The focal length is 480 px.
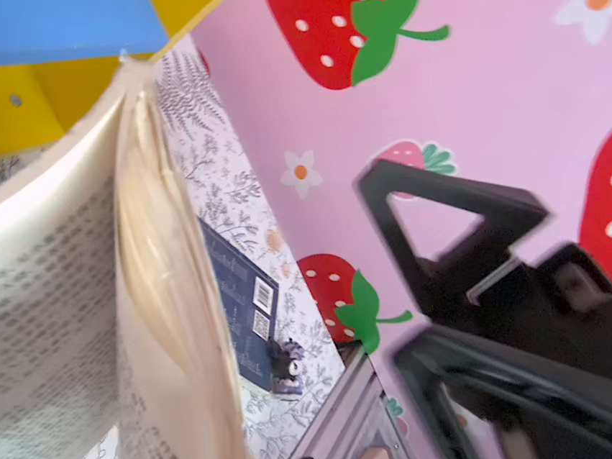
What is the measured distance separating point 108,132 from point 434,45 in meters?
0.51

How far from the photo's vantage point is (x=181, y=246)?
100 mm

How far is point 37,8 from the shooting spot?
237 mm

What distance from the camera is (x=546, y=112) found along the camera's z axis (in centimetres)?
53.3

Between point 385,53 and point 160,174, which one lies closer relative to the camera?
point 160,174

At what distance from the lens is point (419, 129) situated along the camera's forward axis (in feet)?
1.92

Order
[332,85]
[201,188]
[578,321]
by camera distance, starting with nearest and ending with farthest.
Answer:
[578,321]
[201,188]
[332,85]

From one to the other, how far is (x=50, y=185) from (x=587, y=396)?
131 mm

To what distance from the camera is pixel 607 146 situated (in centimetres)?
52.1

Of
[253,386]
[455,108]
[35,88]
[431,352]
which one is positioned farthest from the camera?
[455,108]

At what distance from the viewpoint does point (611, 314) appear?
17.8cm

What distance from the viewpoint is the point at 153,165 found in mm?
100

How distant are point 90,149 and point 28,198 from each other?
0.051ft

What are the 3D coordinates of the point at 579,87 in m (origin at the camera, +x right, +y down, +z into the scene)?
(0.252, -0.123, 0.516)

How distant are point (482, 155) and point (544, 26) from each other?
0.12 metres

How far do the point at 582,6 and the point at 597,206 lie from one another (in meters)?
0.18

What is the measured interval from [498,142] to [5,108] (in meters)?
0.48

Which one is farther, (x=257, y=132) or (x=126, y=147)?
(x=257, y=132)

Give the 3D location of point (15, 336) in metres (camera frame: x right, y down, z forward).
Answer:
(-0.073, 0.025, 0.109)

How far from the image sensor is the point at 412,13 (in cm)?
55.4

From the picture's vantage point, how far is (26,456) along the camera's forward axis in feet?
0.52

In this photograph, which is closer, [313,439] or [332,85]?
[313,439]

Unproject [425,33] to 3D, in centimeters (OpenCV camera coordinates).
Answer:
(12.0, -19.3, 55.5)
